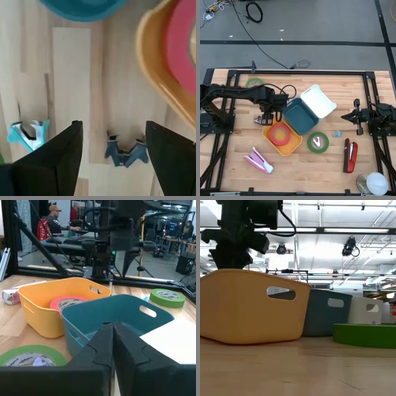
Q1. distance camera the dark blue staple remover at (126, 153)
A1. 0.222m

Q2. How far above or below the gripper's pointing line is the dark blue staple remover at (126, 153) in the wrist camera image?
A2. 0.085m down

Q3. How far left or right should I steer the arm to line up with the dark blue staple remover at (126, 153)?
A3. 0.024m to the right

